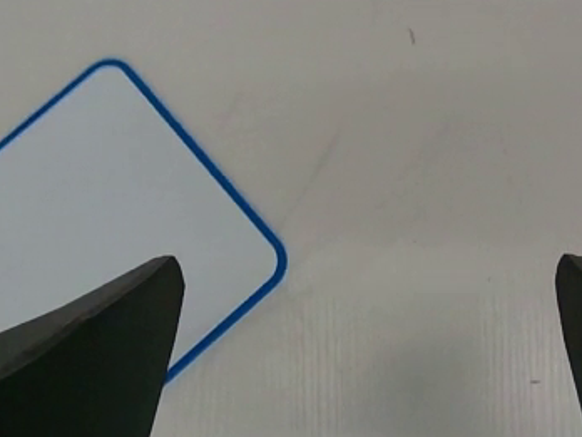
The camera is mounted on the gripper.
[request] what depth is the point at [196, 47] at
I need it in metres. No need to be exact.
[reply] 0.49
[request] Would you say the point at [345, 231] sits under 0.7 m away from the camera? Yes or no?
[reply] yes
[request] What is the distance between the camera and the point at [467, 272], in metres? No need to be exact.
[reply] 0.41
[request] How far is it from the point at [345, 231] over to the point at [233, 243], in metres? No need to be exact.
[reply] 0.08
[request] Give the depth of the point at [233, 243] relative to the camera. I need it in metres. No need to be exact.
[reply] 0.44
